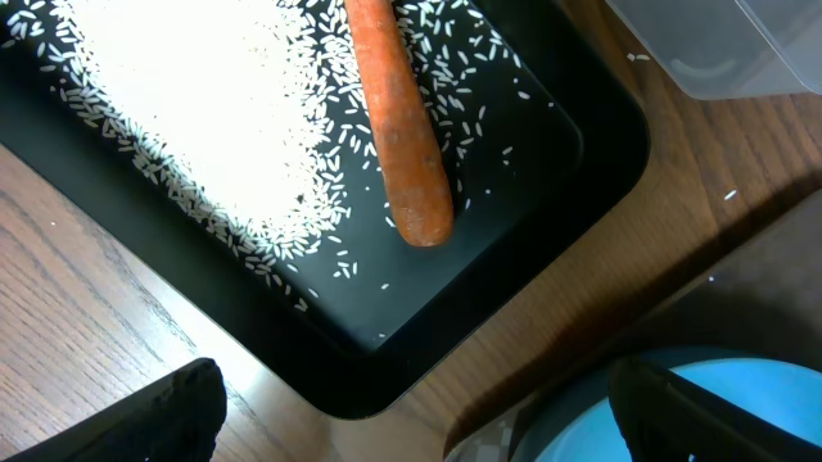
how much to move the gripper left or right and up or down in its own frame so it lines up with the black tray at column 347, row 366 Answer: It's 3.4 cm to the left and 8.8 cm down in the gripper's frame.
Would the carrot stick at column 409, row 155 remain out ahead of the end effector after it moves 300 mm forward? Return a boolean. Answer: False
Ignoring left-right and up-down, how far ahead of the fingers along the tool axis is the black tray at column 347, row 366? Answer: 9.5 cm or so.
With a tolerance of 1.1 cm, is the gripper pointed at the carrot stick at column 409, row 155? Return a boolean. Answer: False
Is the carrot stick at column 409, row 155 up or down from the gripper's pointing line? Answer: It's up.
